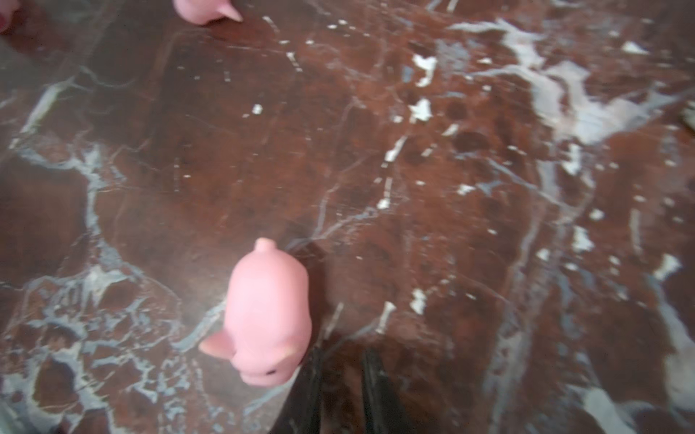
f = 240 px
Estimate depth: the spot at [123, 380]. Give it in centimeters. 11.1 centimeters
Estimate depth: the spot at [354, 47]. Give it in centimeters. 12.9 centimeters
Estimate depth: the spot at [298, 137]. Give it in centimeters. 12.3 centimeters
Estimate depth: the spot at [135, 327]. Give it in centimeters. 11.5 centimeters
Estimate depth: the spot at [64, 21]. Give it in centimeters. 16.7 centimeters
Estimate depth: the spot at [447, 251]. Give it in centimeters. 10.2 centimeters
